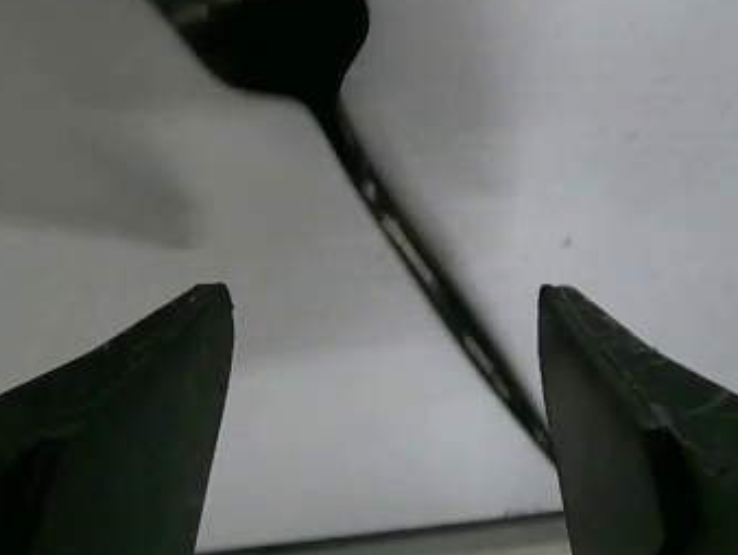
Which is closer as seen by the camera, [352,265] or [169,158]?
[169,158]

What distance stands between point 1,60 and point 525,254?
0.329ft

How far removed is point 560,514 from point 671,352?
0.09m

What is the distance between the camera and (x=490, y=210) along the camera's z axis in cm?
15.9

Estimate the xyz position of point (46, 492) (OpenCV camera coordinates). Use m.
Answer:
(-0.029, 0.019, 0.079)

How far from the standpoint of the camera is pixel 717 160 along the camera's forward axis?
156 mm

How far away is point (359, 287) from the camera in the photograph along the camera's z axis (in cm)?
17.2

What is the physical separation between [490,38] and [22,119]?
73mm

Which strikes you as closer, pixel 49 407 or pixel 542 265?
pixel 49 407

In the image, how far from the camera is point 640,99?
0.14 meters

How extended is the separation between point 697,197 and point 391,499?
128 millimetres

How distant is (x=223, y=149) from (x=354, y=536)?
159mm

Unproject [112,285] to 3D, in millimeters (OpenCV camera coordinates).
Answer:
(-48, 1, 163)

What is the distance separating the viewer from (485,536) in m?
0.28

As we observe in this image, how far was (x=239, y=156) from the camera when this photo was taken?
0.466 feet

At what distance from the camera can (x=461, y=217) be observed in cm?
16.0

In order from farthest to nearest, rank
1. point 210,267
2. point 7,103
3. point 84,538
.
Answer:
1. point 210,267
2. point 7,103
3. point 84,538

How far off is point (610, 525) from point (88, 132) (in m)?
0.10

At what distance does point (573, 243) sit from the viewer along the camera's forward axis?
169 millimetres

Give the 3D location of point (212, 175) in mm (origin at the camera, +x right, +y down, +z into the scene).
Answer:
(-26, -17, 145)

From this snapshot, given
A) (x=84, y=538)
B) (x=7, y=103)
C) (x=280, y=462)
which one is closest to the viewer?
(x=84, y=538)

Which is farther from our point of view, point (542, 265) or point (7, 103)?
point (542, 265)

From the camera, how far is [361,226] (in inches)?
6.23
